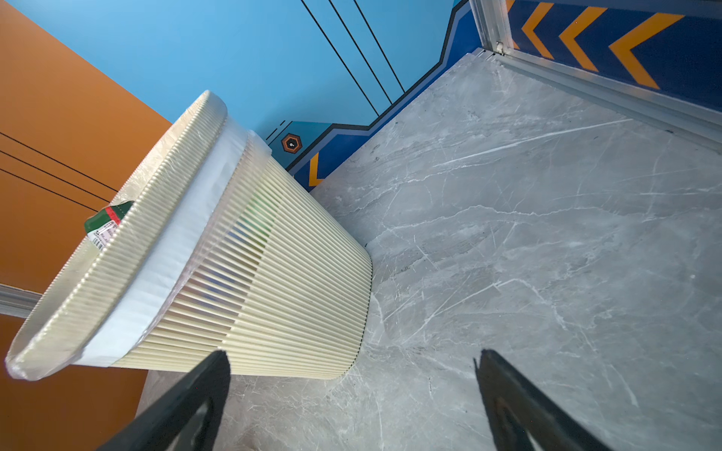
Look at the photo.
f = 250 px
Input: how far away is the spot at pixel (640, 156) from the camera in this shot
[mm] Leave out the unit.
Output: 264
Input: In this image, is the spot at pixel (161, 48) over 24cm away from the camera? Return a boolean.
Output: true
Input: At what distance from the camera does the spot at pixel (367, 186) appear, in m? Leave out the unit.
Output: 0.514
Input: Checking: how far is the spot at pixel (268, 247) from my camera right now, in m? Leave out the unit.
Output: 0.245
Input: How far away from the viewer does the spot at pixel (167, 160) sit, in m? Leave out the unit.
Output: 0.179
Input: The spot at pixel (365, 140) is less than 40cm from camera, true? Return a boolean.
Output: false
